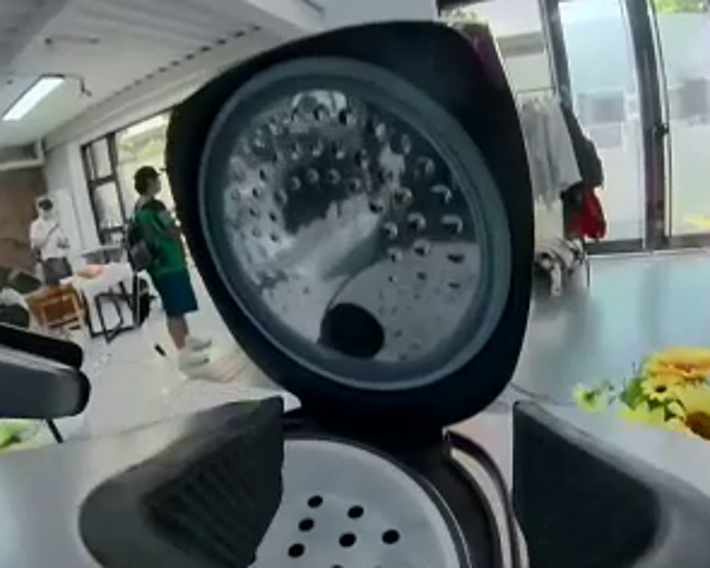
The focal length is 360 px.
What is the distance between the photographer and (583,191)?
227.4cm

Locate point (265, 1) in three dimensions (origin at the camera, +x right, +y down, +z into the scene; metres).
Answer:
(-0.680, -1.961, 2.092)

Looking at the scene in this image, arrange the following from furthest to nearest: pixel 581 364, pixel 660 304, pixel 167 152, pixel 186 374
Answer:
pixel 186 374, pixel 660 304, pixel 581 364, pixel 167 152

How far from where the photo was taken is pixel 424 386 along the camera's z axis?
0.24m

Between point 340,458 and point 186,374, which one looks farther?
point 186,374

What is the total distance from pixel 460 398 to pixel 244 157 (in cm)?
21.7

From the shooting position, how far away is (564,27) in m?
2.27

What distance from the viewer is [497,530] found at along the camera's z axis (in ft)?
0.65

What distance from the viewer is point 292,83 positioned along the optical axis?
18.8cm

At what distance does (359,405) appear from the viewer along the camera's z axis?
27.5cm

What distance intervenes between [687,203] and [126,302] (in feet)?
20.09

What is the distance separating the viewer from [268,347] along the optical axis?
0.30 meters

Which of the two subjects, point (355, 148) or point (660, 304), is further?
point (660, 304)

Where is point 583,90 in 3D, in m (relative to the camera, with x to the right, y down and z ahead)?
(1.901, -1.587, 2.406)

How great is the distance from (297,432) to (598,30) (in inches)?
138.78

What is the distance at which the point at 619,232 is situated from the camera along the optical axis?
2.69 meters

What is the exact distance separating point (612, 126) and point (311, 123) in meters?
3.33

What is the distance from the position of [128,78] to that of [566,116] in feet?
14.71

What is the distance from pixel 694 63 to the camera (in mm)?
1911

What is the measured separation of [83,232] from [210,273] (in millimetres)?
6916

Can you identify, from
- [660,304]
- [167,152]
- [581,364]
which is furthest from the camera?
[660,304]

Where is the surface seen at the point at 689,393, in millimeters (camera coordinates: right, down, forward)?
(298, 111, 251)

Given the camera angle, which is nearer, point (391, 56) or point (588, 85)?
point (391, 56)
